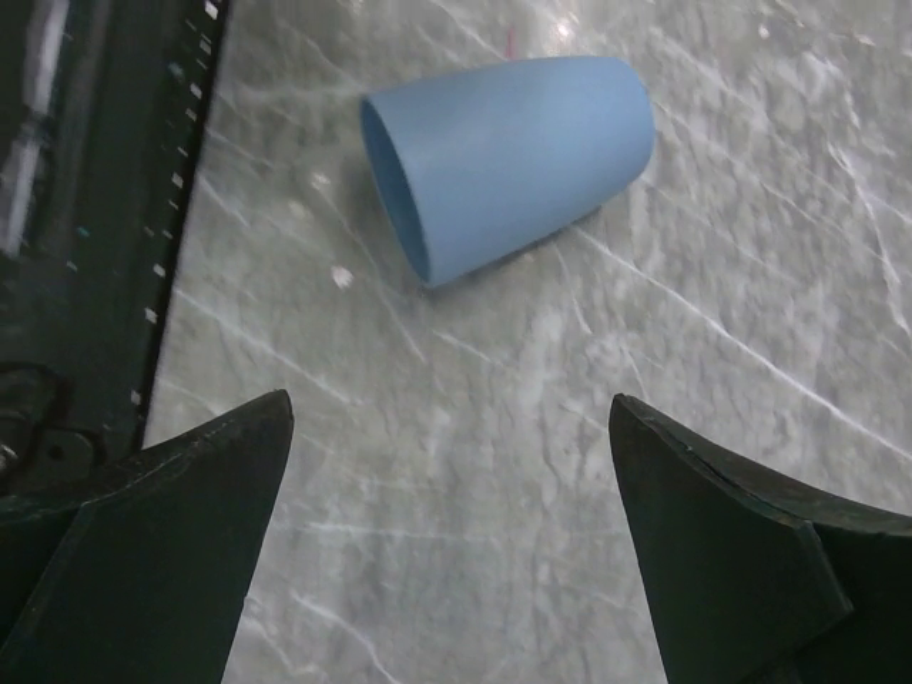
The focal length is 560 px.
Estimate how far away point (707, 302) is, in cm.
27.8
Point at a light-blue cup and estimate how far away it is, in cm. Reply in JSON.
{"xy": [489, 157], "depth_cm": 19.7}
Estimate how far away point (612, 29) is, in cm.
27.3
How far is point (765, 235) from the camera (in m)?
0.281
